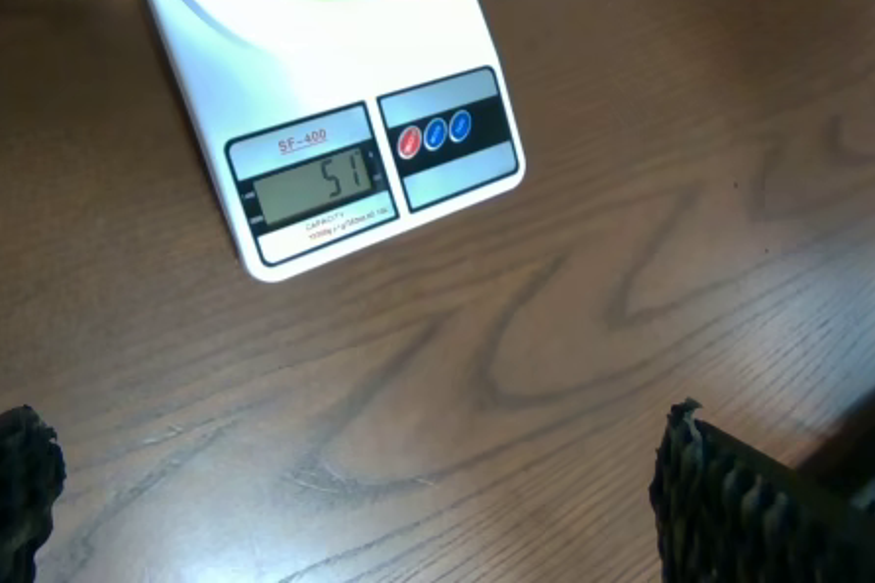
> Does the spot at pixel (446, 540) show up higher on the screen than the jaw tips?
No.
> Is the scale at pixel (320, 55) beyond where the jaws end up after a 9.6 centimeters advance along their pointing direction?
Yes.
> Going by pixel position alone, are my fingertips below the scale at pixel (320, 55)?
Yes.
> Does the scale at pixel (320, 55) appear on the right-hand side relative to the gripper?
No.
